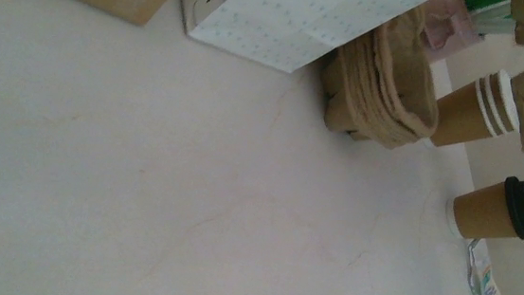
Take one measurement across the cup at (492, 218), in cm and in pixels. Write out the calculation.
Actual size ≈ 7.3 cm
Endpoints: (492, 186), (492, 237)
Size in the image = 237 - 186 = 51 px
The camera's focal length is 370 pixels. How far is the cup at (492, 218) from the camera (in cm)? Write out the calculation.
Depth = focal length × actual size / size in the image = 370 × 7.3 / 51 = 53.0 cm
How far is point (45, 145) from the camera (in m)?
0.176
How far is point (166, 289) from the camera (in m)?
0.205
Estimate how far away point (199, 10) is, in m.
0.244
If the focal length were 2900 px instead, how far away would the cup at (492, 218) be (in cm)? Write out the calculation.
Depth = focal length × actual size / size in the image = 2900 × 7.3 / 51 = 415.1 cm
